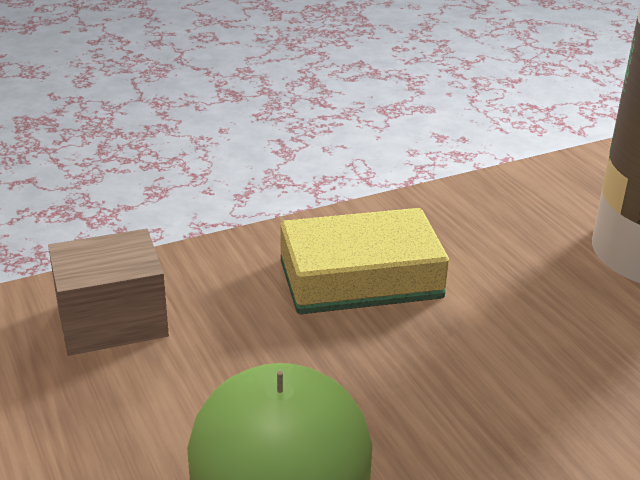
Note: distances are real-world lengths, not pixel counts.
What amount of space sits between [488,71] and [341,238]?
226.3 centimetres

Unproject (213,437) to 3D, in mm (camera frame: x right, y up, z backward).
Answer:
(-45, -83, -416)

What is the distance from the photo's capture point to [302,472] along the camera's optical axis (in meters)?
0.403

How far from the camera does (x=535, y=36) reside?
9.812 ft

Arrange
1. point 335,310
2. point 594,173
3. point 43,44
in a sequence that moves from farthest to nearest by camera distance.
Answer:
point 43,44, point 594,173, point 335,310

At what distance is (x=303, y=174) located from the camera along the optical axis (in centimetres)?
227.1

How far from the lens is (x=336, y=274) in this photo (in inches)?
22.72

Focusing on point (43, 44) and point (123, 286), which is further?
point (43, 44)

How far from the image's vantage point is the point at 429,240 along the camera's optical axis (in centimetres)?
60.3

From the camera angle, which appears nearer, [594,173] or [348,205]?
[348,205]

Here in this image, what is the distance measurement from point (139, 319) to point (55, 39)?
2518 millimetres

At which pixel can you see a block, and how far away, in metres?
(109, 291), 0.540 metres

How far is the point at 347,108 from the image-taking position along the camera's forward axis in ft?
8.395

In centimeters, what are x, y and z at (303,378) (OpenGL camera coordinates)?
(-0.7, -6.0, -43.2)

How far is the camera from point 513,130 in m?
2.474

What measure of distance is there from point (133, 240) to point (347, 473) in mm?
220

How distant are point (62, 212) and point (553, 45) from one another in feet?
5.153

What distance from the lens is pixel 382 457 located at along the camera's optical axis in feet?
1.622
